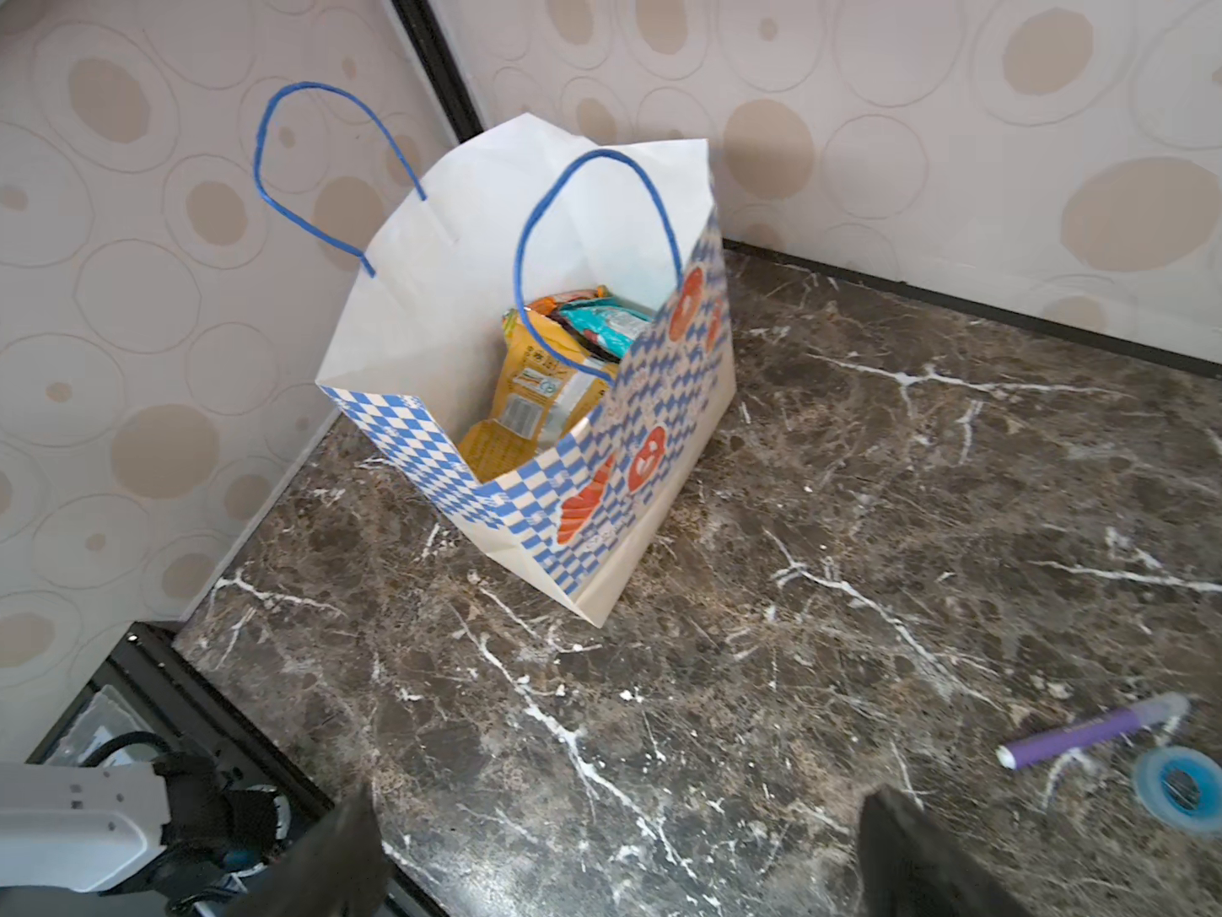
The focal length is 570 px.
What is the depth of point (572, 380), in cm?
47.5
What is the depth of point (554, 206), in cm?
48.7
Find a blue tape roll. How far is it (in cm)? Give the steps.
Pixel: (1201, 810)
Endpoints: (1174, 827), (1199, 752)
Size in pixels = √((1199 - 1174)² + (827 - 752)²) = 79 px
True size ≈ 5.2 cm
Depth = focal length · true size / size in pixels = 570 · 5.2 / 79 = 37.5 cm
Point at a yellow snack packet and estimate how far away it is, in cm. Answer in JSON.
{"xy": [549, 395], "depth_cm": 47.7}
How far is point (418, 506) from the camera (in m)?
0.648
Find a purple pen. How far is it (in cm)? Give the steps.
Pixel: (1161, 708)
Endpoints: (999, 761), (1188, 700)
Size in pixels = √((1188 - 999)² + (761 - 700)²) = 199 px
True size ≈ 14.1 cm
Depth = focal length · true size / size in pixels = 570 · 14.1 / 199 = 40.4 cm
